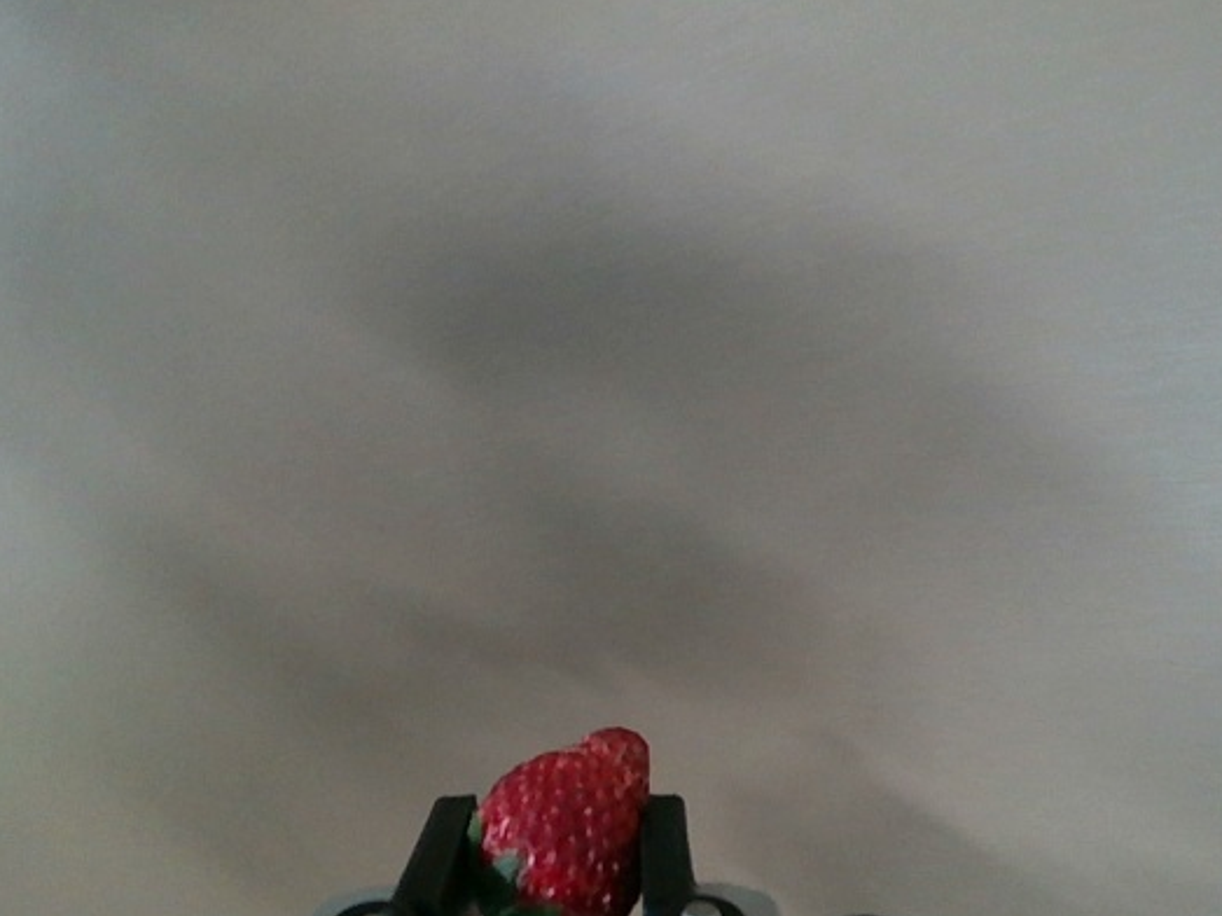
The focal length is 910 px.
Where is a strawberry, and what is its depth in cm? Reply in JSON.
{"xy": [557, 821], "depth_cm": 13.2}
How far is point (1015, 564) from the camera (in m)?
0.191
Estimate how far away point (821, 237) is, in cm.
19.4
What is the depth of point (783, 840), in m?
0.219
